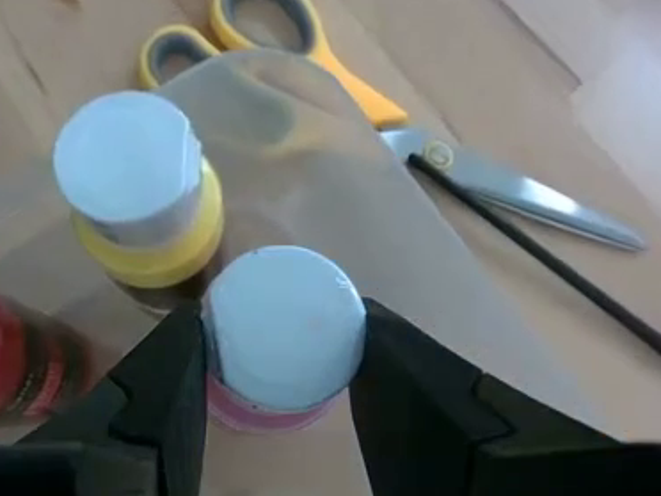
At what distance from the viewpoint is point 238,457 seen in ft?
0.622

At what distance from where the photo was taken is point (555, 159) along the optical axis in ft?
0.775

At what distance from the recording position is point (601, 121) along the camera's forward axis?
0.798ft

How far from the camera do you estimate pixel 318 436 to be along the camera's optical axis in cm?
19.6

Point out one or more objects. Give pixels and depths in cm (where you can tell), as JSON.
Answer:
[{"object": "white cap", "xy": [283, 328], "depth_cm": 9.3}, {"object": "thin brush", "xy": [574, 281], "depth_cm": 22.2}, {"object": "yellow bottle", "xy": [134, 185], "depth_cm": 10.0}, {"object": "clear plastic container", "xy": [414, 256]}]

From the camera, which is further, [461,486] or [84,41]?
[84,41]

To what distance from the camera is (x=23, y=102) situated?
0.206m

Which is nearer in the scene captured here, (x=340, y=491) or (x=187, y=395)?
(x=187, y=395)

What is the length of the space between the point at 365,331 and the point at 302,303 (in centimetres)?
1.1

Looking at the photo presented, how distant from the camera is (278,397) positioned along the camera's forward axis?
9.1 centimetres

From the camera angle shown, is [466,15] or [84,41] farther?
[466,15]

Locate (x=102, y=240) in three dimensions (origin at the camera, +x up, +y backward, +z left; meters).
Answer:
(0.001, -0.111, 0.046)

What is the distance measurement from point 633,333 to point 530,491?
7.49 inches

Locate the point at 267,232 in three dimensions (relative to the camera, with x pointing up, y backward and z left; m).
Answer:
(0.006, -0.202, 0.023)

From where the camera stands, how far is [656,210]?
0.238 m

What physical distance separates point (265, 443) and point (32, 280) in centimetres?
9.6

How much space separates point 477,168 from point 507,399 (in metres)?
0.162

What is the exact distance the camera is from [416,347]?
0.088 m
